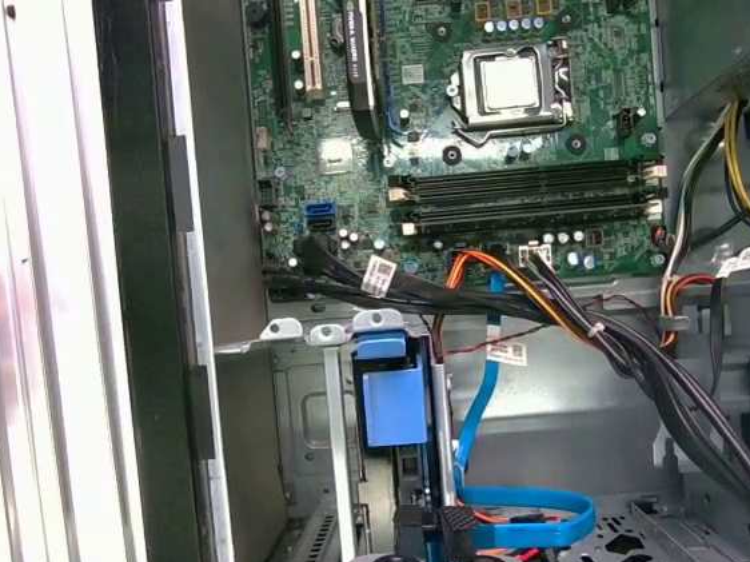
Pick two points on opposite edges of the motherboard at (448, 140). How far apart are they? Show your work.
Physical size ≈ 24.5 cm
Edges: (254, 140), (659, 140)
Size in the image = 659 - 254 = 405 px
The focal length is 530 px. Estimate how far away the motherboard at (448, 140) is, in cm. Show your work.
Distance = focal length * physical size / size in the image = 530 * 24.5 / 405 = 32.1 cm
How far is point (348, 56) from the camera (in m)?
0.25
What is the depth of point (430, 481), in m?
0.20
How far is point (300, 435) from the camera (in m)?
0.34
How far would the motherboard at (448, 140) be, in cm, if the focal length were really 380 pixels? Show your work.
Distance = focal length * physical size / size in the image = 380 * 24.5 / 405 = 23.0 cm
